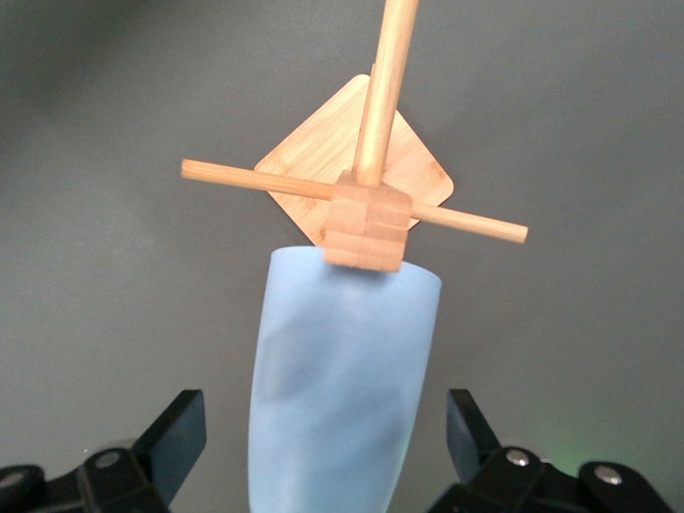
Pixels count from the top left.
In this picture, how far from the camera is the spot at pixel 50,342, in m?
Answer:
0.503m
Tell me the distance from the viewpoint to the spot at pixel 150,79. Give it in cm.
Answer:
44.2cm
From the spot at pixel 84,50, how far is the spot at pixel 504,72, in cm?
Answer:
45.0cm
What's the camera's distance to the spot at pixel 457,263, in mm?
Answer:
487mm
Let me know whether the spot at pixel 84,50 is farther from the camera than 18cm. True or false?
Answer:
True
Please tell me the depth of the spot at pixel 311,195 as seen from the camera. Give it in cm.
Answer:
23.8cm
